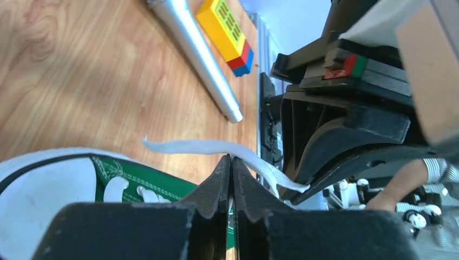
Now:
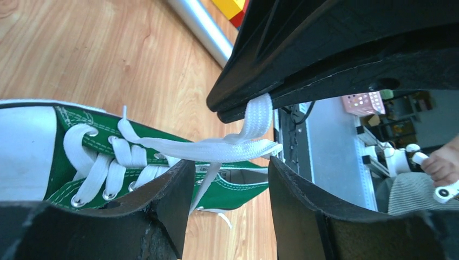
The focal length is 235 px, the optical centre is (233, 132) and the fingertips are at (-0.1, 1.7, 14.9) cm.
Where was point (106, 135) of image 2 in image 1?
[135, 185]
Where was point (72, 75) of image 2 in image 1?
[96, 117]
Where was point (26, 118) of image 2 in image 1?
[71, 173]
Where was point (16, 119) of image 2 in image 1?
[63, 175]
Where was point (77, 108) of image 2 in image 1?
[108, 157]
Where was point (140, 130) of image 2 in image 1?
[160, 178]
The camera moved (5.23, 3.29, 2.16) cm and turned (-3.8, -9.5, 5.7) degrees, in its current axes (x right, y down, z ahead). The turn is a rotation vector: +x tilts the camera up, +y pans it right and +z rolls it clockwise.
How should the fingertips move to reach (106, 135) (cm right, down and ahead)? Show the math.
Match in image 1: (135, 185)
Lens distortion: small
Corrected for the turn = (135, 185) rotated by (3.8, 9.5, -5.7) degrees = (184, 174)
Disparity in x = 184 - 106 = 78 px
Pixels from centre = 184 - 233 = -49 px
Depth = (focal length * move right - pixels from centre * move ahead) / disparity = (235 * 5.23 - (-49) * 2.16) / 78 = (1229.05 - (-105.84)) / 78 = 1334.89 / 78 = 17.1 cm
Right of the camera = (x - centre x) * depth / focal length = (106 - 233) * 17.1 / 235 = -9.2 cm
Down from the camera = (y - centre y) * depth / focal length = (135 - 132) * 17.1 / 235 = 0.2 cm
Offset = (right, down, depth) - fingertips = (-9.2, 0.2, 17.1) - (-0.1, 1.7, 14.9) = (-9.1, -1.5, 2.2) cm
If I closed now, would that point be between the fingertips? no
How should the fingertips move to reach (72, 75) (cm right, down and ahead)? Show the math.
Match in image 1: (96, 117)
Lens distortion: small
Corrected for the turn = (96, 117) rotated by (3.8, 9.5, -5.7) degrees = (142, 114)
Disparity in x = 142 - 72 = 70 px
Pixels from centre = 142 - 233 = -91 px
Depth = (focal length * move right - pixels from centre * move ahead) / disparity = (235 * 5.23 - (-91) * 2.16) / 70 = (1229.05 - (-196.56)) / 70 = 1425.61 / 70 = 20.4 cm
Right of the camera ~ -14.2 cm
Down from the camera ~ -5.0 cm
Offset = (right, down, depth) - fingertips = (-14.2, -5.0, 20.4) - (-0.1, 1.7, 14.9) = (-14.1, -6.7, 5.5) cm
If I closed now, would that point be between the fingertips? no
